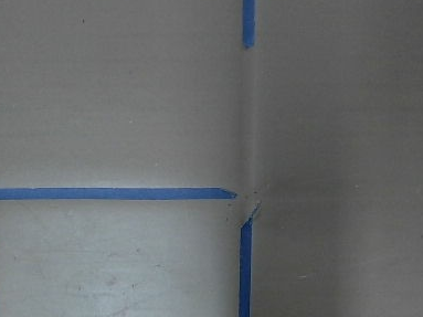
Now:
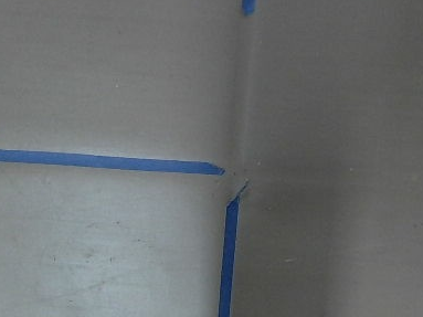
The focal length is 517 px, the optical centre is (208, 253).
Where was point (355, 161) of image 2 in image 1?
[359, 178]
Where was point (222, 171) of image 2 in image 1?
[234, 195]
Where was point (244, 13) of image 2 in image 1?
[245, 47]
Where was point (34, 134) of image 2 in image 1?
[55, 171]
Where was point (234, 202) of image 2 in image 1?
[247, 224]
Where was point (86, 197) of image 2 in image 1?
[106, 227]
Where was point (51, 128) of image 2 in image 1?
[70, 165]
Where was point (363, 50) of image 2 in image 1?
[360, 74]
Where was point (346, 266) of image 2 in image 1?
[358, 279]
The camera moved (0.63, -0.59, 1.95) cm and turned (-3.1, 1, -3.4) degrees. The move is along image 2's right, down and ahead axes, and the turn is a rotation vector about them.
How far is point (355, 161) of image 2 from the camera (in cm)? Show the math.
In image 1: (359, 178)
Lens distortion: small
Corrected for the turn = (359, 178) rotated by (3.1, -1, 3.4) degrees = (356, 159)
Shift in y = 159 - 161 = -2 px, too small to triangulate
Depth by eye ~ 42.7 cm
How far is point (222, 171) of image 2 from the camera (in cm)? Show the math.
In image 1: (234, 195)
Lens distortion: small
Corrected for the turn = (234, 195) rotated by (3.1, -1, 3.4) degrees = (229, 168)
Shift in x = 229 - 222 = 7 px, too small to triangulate
Depth by eye ~ 43.0 cm
